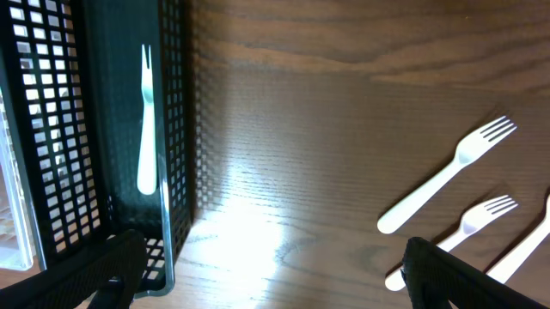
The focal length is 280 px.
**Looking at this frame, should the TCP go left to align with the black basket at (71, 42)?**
yes

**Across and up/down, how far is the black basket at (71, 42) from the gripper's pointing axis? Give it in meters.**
0.191 m left / 0.058 m up

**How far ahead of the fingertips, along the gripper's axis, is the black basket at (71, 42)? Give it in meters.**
0.208 m

